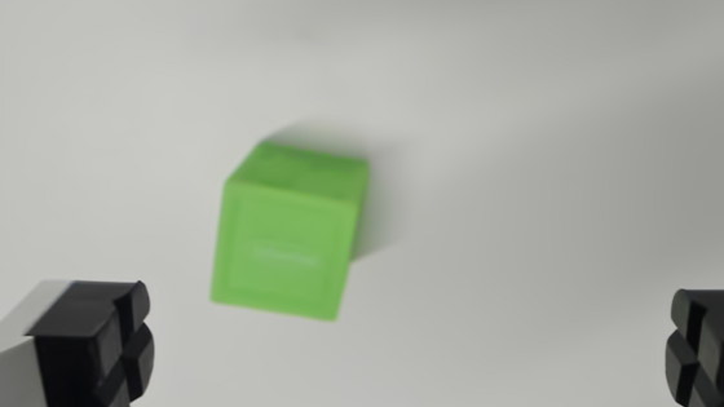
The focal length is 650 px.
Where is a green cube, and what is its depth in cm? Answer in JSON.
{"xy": [291, 208], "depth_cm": 26.6}
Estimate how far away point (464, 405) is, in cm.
34.9
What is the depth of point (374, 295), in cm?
33.3
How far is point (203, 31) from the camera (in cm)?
29.8
